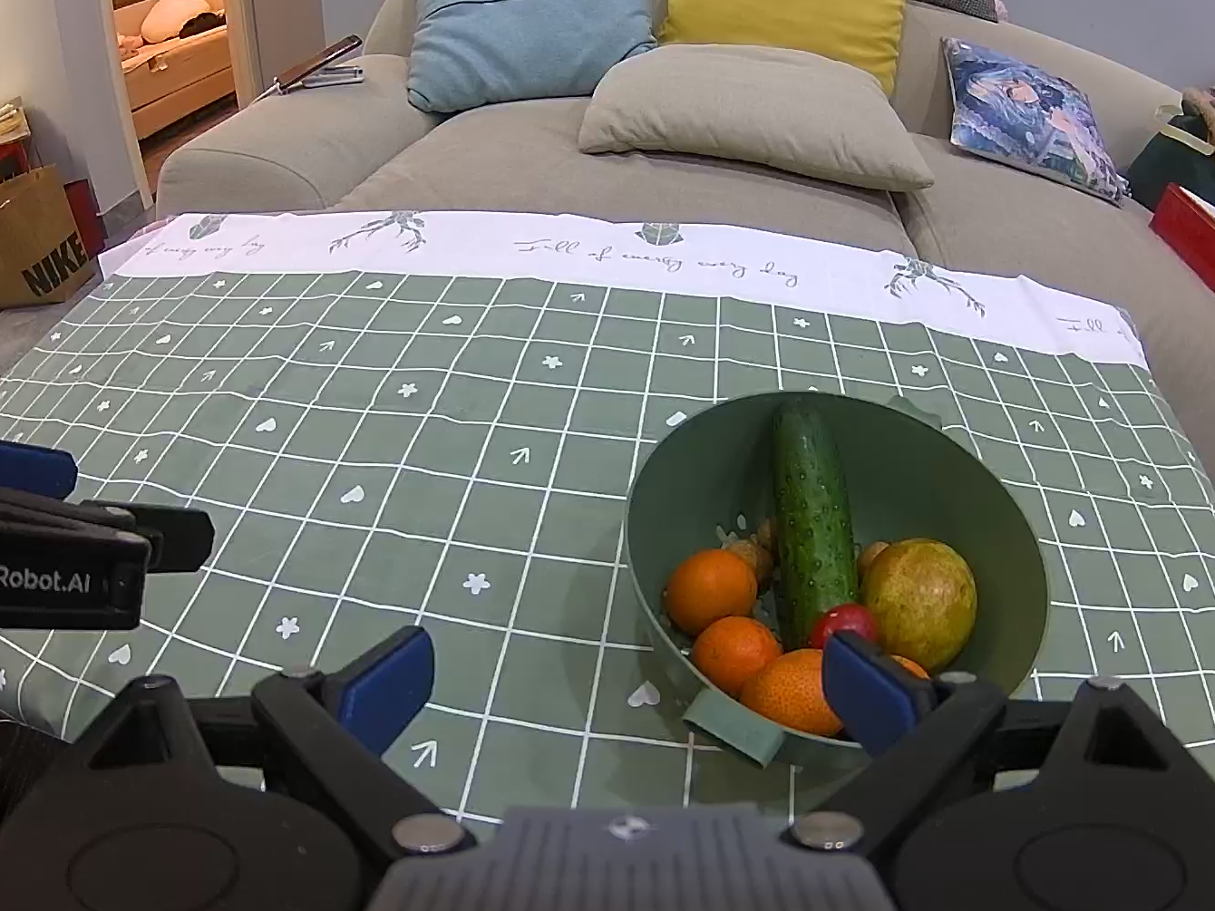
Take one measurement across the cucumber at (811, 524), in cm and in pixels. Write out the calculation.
Actual size ≈ 3.6 cm
Opposite edges: (777, 527), (851, 522)
Size in the image = √((851 - 777)² + (527 - 522)²) = 74 px
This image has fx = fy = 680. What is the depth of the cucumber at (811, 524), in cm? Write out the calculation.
Distance from the camera = focal length × actual size / size in the image = 680 × 3.6 / 74 = 33.1 cm
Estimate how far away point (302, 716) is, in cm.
7.5
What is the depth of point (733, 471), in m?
0.36
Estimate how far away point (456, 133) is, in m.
0.90
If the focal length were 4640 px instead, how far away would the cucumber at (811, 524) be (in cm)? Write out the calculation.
Distance from the camera = focal length × actual size / size in the image = 4640 × 3.6 / 74 = 225.7 cm
